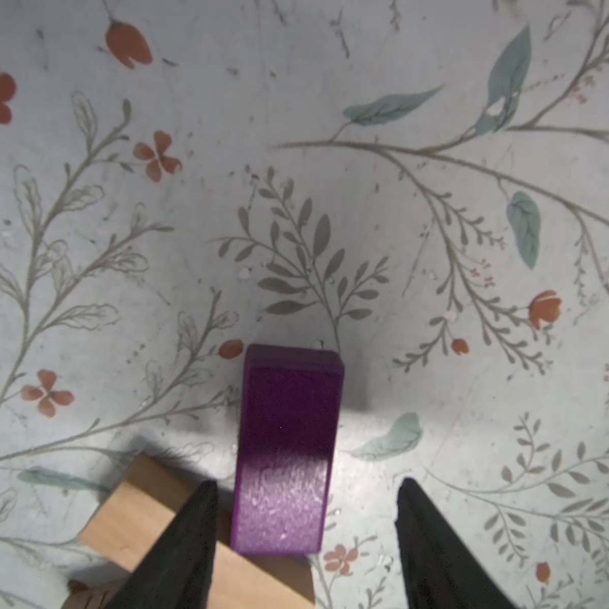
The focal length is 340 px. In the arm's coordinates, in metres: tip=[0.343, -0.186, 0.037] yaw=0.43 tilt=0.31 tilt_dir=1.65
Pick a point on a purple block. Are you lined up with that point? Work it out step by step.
Purple block: pixel (285, 448)
Where the gripper would land: (303, 485)
Offset right in the image ≈ -0.004 m
Offset up in the image ≈ 0.012 m
Image right, in the arm's axes = (cos(yaw), sin(yaw)) = (cos(0.43), sin(0.43)) = (0.909, 0.417)
Image up, in the arm's axes = (-sin(yaw), cos(yaw)) = (-0.417, 0.909)
Move = offset right * image right + offset up * image up = -0.004 * (0.909, 0.417) + 0.012 * (-0.417, 0.909) = (-0.009, 0.009) m
Goal = tip + move = (0.343, -0.186) + (-0.009, 0.009) = (0.334, -0.177) m
Length of the move = sqrt((-0.009)^2 + 0.009^2) = 0.013 m
Lined up (within 0.02 m)? 0.013 < 0.02, so yes
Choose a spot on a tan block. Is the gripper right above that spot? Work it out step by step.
Tan block: pixel (144, 506)
Where the gripper would land: (303, 485)
Offset right in the image ≈ -0.045 m
Offset up in the image ≈ -0.006 m
Image right, in the arm's axes = (cos(yaw), sin(yaw)) = (cos(0.43), sin(0.43)) = (0.909, 0.417)
Image up, in the arm's axes = (-sin(yaw), cos(yaw)) = (-0.417, 0.909)
Move = offset right * image right + offset up * image up = -0.045 * (0.909, 0.417) + (-0.006) * (-0.417, 0.909) = (-0.038, -0.024) m
Goal = tip + move = (0.343, -0.186) + (-0.038, -0.024) = (0.305, -0.210) m
Length of the move = sqrt((-0.038)^2 + (-0.024)^2) = 0.045 m
Lined up (within 0.02 m)? 0.045 >= 0.02, so no
